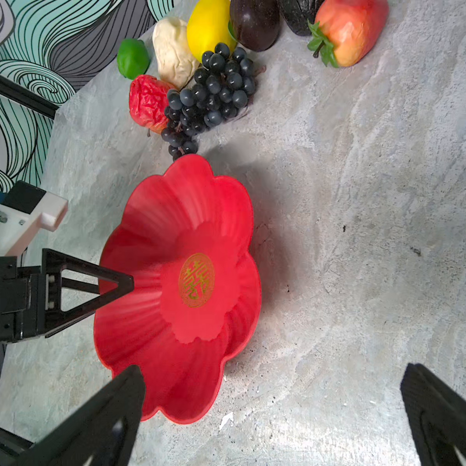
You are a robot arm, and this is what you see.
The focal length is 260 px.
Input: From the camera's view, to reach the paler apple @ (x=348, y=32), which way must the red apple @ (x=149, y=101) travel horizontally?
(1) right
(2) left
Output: (1) right
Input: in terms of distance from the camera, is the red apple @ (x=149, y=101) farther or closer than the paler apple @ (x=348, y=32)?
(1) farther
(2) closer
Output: (1) farther
